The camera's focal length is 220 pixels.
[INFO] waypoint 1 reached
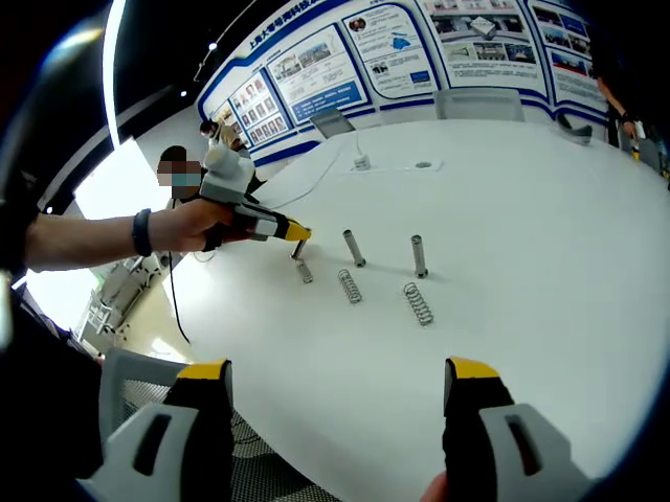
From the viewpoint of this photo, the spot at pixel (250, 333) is 29cm away.
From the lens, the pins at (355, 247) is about 29cm away.
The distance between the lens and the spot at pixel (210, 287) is 43cm.
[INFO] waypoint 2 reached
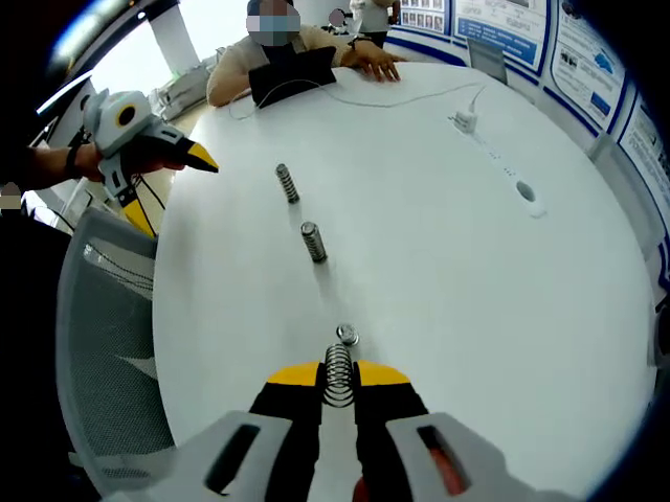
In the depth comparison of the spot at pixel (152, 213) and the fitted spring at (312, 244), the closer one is the fitted spring at (312, 244).
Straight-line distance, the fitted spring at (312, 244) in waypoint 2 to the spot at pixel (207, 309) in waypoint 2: 15cm.
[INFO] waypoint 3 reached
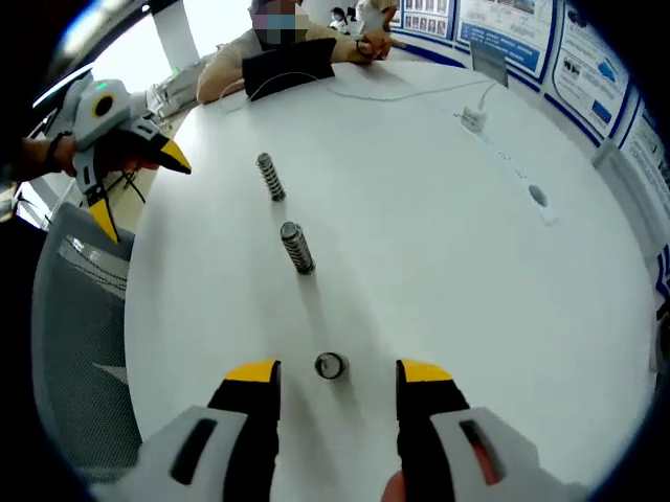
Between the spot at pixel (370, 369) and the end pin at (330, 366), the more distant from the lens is the spot at pixel (370, 369).
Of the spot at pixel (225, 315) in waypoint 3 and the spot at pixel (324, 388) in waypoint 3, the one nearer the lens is the spot at pixel (324, 388) in waypoint 3.
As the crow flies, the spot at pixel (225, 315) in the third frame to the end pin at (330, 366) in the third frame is 12cm.
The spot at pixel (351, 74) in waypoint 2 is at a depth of 49cm.
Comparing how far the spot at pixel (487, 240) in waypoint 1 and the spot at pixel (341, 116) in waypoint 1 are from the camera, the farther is the spot at pixel (341, 116) in waypoint 1.
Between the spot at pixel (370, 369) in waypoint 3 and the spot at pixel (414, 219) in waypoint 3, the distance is 14cm.
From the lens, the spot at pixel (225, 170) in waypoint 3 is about 26cm away.
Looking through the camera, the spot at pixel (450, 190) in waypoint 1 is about 36cm away.
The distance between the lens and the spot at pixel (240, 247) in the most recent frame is 20cm.
